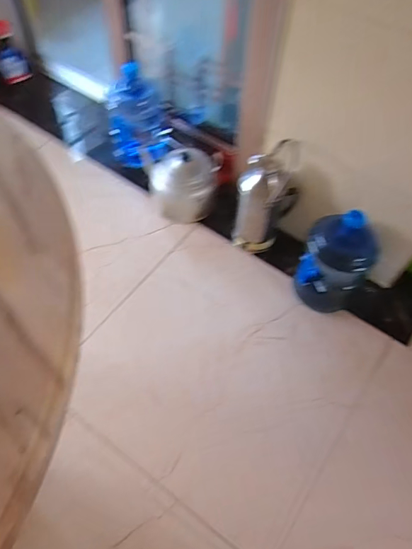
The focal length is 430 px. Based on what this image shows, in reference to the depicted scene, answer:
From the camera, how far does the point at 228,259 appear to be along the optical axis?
1.53 metres

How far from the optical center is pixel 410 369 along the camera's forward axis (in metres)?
1.39

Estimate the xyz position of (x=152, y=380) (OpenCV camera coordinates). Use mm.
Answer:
(-164, 325, 1318)

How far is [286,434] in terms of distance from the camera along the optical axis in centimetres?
123.5

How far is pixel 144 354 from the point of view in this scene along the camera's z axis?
134.4 centimetres

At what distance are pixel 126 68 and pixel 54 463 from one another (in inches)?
51.65

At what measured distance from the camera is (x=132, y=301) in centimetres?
143.5

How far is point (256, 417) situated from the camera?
1.27 m

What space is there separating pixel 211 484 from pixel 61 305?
32.69 inches

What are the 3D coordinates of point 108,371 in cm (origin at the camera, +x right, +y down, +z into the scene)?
(-29.4, 29.4, 129.4)

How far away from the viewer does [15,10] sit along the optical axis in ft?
6.37

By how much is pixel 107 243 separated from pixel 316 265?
728 mm

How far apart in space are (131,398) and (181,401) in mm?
152

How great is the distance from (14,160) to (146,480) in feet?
2.85

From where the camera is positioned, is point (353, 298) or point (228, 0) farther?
point (353, 298)

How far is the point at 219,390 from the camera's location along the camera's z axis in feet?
4.33

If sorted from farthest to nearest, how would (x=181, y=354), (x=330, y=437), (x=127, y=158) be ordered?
(x=127, y=158), (x=181, y=354), (x=330, y=437)

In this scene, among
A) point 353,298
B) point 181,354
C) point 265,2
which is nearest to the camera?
point 265,2

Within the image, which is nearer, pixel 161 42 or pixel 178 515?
pixel 178 515

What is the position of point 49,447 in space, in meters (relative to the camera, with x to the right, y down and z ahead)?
(-0.187, 0.207, 0.514)

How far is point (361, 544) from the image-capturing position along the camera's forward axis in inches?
41.65

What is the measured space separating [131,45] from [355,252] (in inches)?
45.44
